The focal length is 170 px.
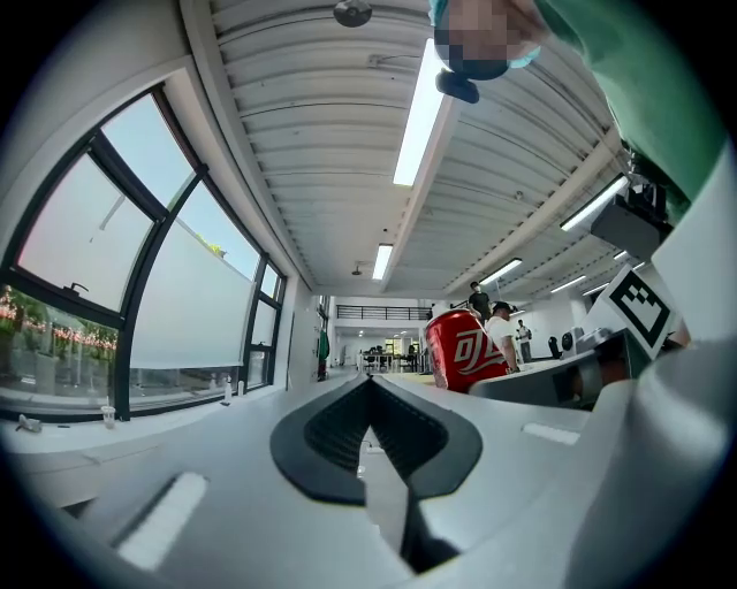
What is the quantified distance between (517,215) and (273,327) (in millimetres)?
4532

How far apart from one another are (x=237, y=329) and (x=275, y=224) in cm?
153.6

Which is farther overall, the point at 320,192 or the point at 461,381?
the point at 320,192

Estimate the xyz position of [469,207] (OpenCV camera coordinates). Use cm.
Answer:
(138.7, -111.4, 200.7)

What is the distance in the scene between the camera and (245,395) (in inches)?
73.23

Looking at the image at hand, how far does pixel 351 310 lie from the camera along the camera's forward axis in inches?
205.57

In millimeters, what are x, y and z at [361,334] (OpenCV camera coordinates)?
(-156, 1361, 5255)

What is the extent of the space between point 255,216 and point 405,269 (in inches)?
117.28

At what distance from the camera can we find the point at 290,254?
294.8 cm

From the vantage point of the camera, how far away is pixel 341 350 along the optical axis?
5.047 m

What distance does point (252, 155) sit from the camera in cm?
133.8

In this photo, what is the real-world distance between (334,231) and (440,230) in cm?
166.2

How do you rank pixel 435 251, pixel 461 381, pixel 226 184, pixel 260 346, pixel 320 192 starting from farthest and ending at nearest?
pixel 435 251 → pixel 260 346 → pixel 320 192 → pixel 226 184 → pixel 461 381

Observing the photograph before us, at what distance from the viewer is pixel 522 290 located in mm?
4132

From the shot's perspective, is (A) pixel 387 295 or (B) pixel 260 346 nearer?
(B) pixel 260 346

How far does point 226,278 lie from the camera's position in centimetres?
178.0

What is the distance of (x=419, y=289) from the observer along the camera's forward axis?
472.5 centimetres
